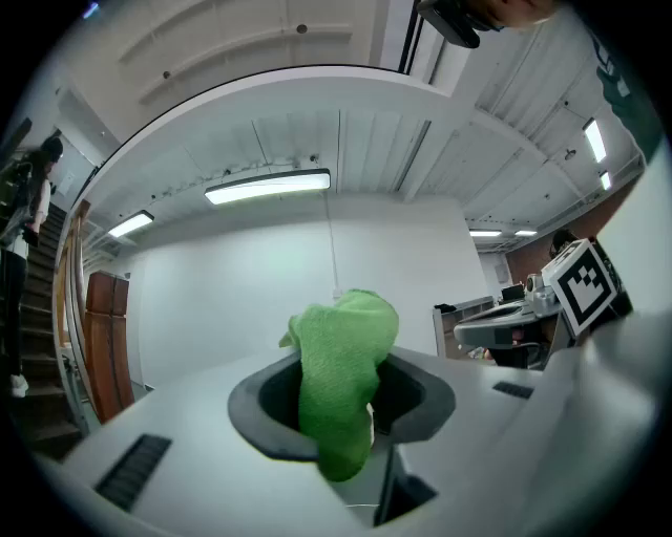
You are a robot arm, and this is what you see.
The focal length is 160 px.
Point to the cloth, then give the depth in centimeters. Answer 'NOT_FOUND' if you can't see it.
(342, 367), 7.3 centimetres
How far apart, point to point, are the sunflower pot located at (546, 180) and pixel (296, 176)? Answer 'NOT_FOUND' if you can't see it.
NOT_FOUND
